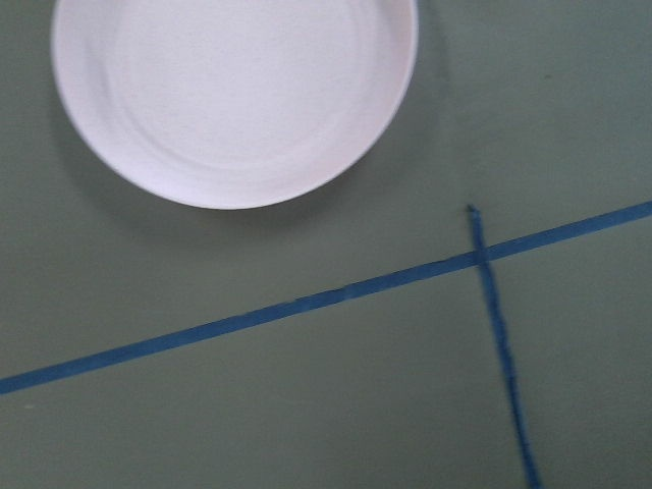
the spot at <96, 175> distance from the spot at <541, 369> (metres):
0.326
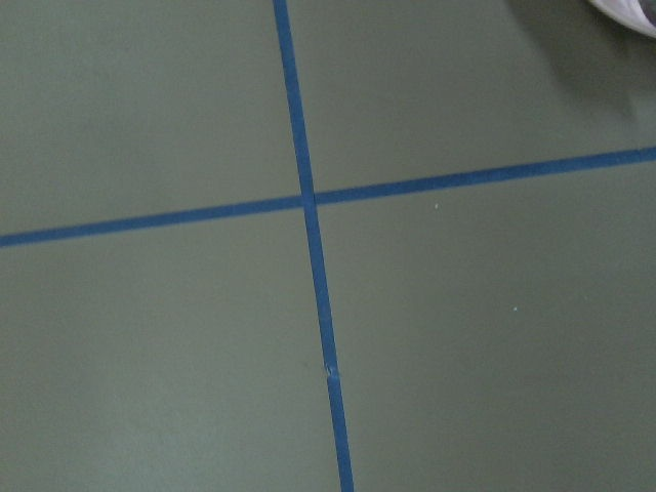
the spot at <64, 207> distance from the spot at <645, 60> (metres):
0.445
